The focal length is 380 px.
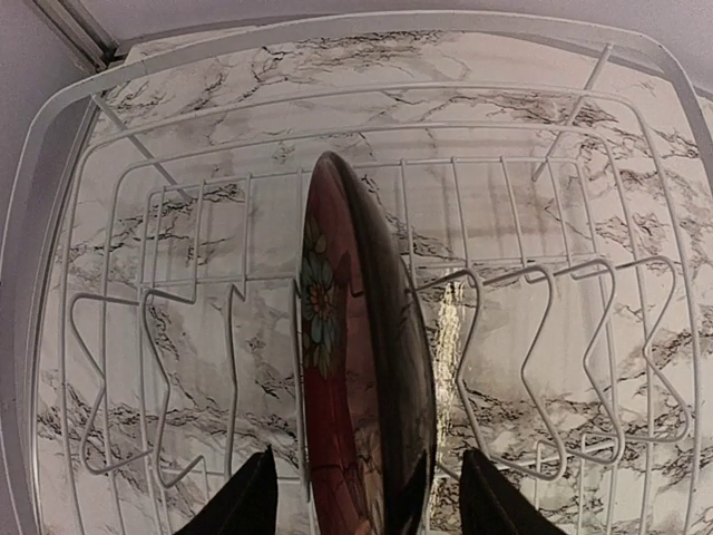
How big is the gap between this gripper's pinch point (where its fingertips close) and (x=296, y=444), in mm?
125

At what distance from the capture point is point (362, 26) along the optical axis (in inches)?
4.69

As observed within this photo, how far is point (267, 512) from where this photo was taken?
0.275ft

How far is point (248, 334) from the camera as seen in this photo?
216mm

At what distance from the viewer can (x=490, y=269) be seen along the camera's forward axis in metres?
0.214

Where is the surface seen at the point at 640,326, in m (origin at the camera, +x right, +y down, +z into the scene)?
(0.182, 0.034, 0.200)

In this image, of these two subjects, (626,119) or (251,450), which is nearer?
(251,450)

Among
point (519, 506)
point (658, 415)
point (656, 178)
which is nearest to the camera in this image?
point (519, 506)

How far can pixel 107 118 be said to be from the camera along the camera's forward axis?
0.260m

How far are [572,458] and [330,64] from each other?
317 millimetres

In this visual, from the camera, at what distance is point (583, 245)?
213 millimetres

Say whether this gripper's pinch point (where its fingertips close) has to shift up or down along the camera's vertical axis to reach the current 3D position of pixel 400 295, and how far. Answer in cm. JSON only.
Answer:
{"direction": "up", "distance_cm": 4.9}

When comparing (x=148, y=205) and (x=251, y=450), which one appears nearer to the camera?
(x=251, y=450)

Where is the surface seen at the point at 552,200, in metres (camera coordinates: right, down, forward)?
(0.122, -0.048, 0.220)

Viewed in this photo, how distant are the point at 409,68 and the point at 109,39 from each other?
0.332m

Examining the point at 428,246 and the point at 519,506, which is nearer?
the point at 519,506

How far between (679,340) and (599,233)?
0.099 m

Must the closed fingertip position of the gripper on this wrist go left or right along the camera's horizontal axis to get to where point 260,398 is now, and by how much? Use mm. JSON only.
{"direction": "left", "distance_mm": 62}

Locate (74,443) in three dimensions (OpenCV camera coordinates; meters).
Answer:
(-0.222, 0.129, 0.208)

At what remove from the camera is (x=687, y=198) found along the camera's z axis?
0.214 m

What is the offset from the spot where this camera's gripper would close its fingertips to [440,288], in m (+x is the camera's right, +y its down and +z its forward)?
(0.043, -0.045, 0.121)

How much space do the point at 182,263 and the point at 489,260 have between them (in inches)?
7.66

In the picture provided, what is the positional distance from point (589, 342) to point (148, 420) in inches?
11.34

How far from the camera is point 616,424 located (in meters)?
0.189

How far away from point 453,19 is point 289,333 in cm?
18.0

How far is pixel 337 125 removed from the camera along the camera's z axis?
239mm

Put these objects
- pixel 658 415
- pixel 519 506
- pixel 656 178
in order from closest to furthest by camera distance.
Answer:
pixel 519 506 < pixel 658 415 < pixel 656 178
